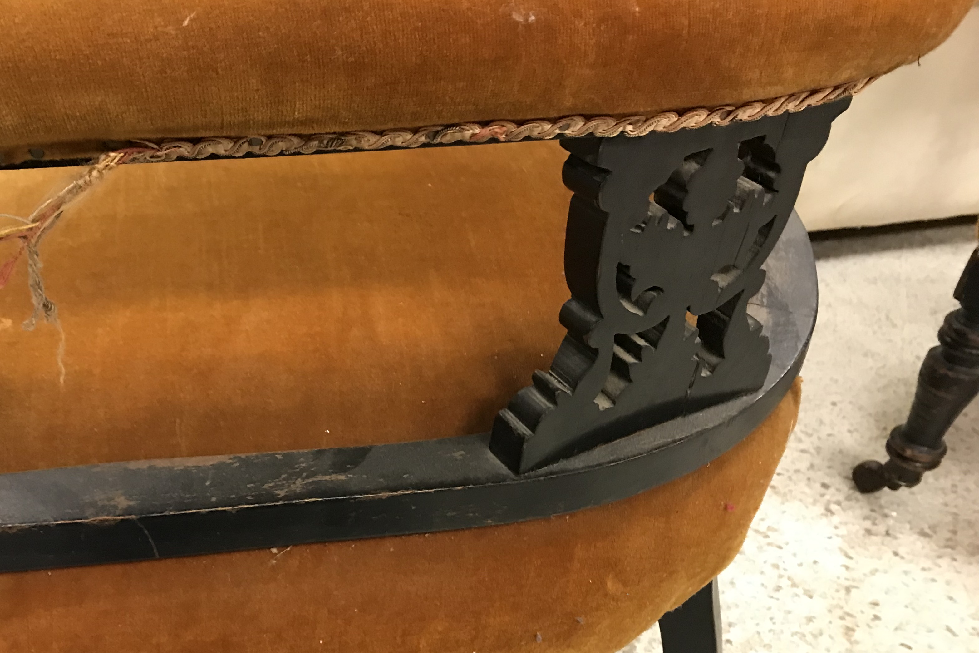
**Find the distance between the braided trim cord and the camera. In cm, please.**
48.3 centimetres

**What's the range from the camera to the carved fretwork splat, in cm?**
56.6 centimetres

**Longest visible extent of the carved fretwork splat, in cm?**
22.8 centimetres

